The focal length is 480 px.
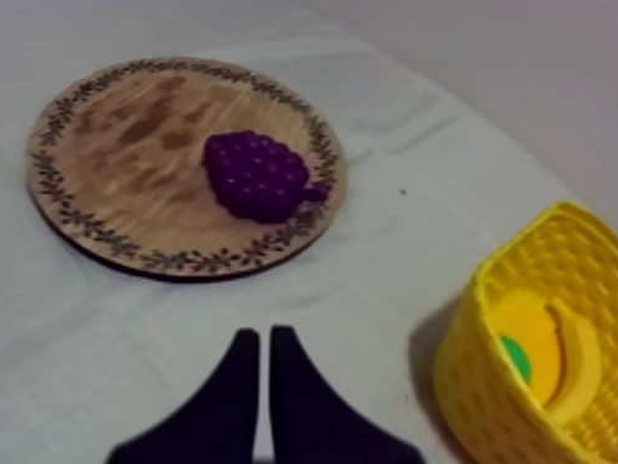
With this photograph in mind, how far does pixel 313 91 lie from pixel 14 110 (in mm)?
336

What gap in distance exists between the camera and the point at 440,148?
1.792 ft

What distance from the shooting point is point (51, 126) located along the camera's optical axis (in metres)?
0.397

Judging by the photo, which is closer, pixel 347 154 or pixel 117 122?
pixel 117 122

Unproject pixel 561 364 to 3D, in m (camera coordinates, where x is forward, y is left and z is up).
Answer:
(0.383, -0.232, -0.120)

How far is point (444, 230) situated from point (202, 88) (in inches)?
11.56

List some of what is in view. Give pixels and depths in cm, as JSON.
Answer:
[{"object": "basket", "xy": [474, 372], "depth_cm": 27.9}, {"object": "grapes", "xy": [257, 175], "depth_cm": 37.8}]

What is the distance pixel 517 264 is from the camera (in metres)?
0.393

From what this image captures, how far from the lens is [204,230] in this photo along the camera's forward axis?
37.4 centimetres

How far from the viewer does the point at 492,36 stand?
0.585 m

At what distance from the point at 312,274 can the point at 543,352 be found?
0.737 feet

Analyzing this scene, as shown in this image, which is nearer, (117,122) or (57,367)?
(57,367)

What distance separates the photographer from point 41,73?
1.475ft

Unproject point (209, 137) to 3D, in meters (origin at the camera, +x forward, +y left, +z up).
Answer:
(0.451, 0.096, 0.091)

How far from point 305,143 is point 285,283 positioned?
0.164m

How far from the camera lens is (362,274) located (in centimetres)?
39.6

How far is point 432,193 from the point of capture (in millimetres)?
489

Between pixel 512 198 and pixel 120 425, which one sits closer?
pixel 120 425
